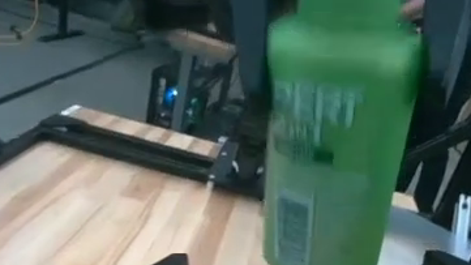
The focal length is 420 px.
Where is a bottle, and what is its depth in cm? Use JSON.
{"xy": [338, 120], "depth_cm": 10.0}
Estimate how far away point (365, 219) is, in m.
0.115
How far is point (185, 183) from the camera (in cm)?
73.8
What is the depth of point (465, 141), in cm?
69.3
